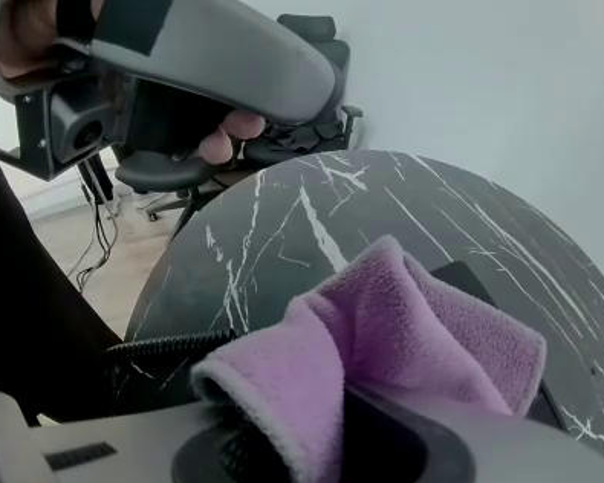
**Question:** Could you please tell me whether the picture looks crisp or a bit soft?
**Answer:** The picture looks a bit soft, without much fine detail.

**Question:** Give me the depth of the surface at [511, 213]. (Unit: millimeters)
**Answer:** about 360 mm

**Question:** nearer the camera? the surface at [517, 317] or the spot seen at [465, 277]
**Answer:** the spot seen at [465, 277]

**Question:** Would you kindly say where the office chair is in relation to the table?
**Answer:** Behind the table

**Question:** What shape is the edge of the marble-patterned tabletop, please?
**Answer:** Rounded

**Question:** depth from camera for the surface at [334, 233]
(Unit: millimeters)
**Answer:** about 283 mm

